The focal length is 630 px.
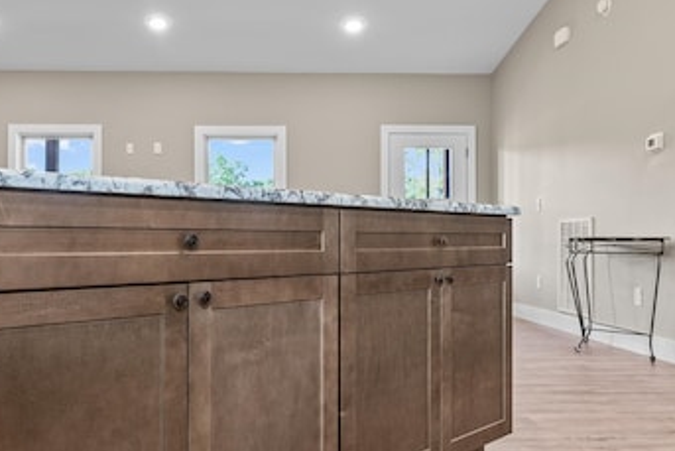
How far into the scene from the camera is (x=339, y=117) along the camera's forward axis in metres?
7.41

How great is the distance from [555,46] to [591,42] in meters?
0.65

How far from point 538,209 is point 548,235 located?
1.20ft

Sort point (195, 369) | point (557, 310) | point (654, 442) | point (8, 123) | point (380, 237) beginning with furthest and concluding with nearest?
point (8, 123), point (557, 310), point (654, 442), point (380, 237), point (195, 369)

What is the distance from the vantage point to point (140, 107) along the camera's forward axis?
23.2ft

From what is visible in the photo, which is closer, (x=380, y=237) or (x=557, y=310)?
(x=380, y=237)

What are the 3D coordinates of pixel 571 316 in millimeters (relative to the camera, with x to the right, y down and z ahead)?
(1905, 747, 5335)

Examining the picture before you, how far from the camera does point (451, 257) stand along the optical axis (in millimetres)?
1922

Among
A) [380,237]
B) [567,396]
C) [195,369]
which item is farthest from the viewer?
[567,396]

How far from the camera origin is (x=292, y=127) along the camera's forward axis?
7.33 m

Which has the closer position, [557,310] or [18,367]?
[18,367]

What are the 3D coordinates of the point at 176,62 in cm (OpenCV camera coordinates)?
(-180, -181, 689)

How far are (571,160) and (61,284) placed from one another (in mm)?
5087

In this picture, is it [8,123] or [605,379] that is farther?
[8,123]

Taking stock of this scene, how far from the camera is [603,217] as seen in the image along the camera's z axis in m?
4.85

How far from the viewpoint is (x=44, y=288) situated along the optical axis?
38.0 inches

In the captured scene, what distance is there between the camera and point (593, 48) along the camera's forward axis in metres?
5.05

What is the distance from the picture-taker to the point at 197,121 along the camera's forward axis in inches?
282

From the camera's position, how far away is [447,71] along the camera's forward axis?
294 inches

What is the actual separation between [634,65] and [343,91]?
3.56 m

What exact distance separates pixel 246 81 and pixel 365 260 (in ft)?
19.8

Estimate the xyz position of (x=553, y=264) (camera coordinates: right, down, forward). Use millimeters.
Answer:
(1899, 353, 5757)

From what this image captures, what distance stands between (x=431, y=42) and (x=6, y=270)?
6271 millimetres
